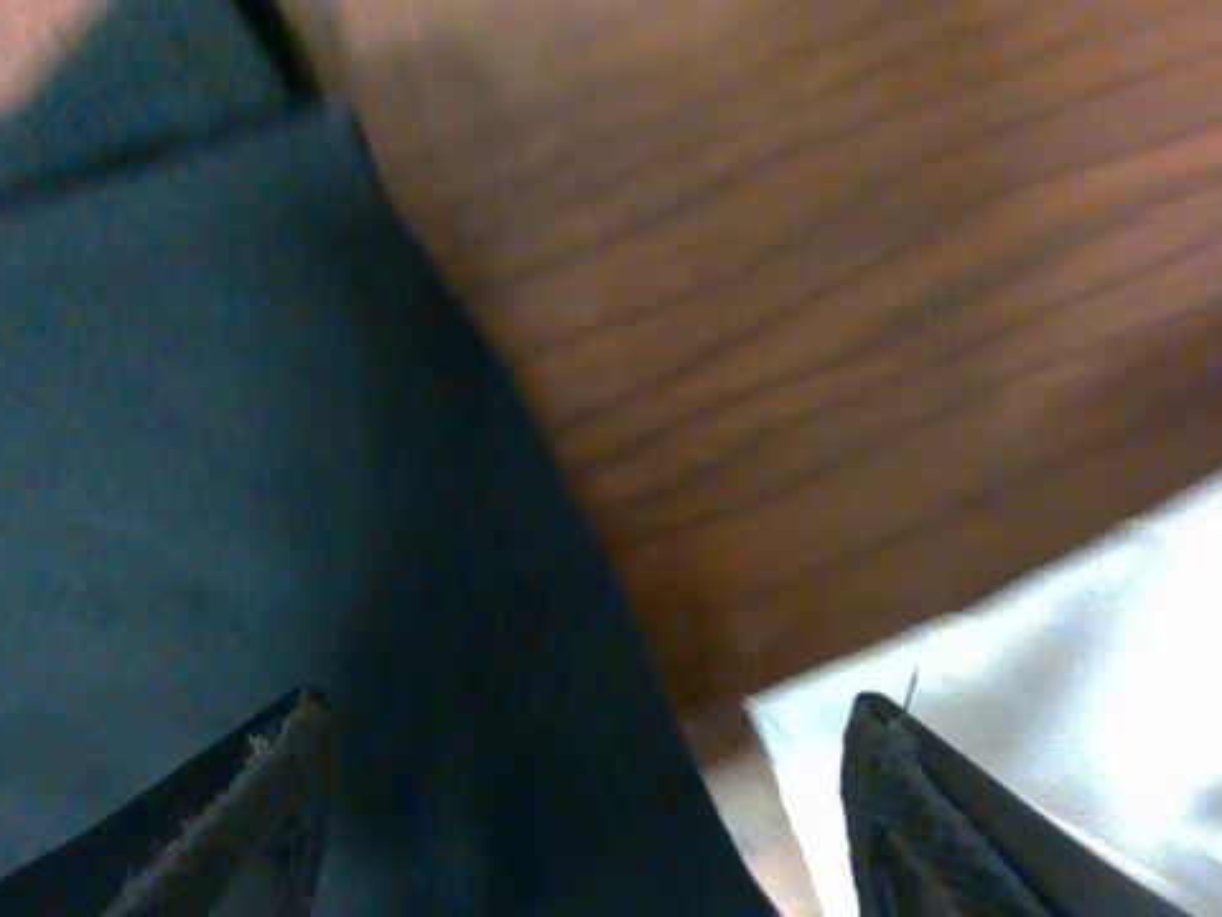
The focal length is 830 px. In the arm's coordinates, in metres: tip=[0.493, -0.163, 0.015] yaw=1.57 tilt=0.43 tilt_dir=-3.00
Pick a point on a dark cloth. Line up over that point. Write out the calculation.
Dark cloth: at (174, 492)
Spot straight below the gripper: (597, 703)
Gap right in the image ≈ -0.061 m
Gap up in the image ≈ 0.029 m
Image right, in the arm's axes = (cos(yaw), sin(yaw)) = (cos(1.57), sin(1.57)) = (0.001, 1.000)
Image up, in the arm's axes = (-sin(yaw), cos(yaw)) = (-1.000, 0.001)
Move = gap right * image right + gap up * image up = -0.061 * (0.001, 1.000) + 0.029 * (-1.000, 0.001) = (-0.029, -0.061) m
Target = tip + move = (0.493, -0.163) + (-0.029, -0.061) = (0.464, -0.224) m
Distance to move = sqrt((-0.029)^2 + (-0.061)^2) = 0.068 m
Lined up already (within 0.02 m)? 0.068 >= 0.02, so no
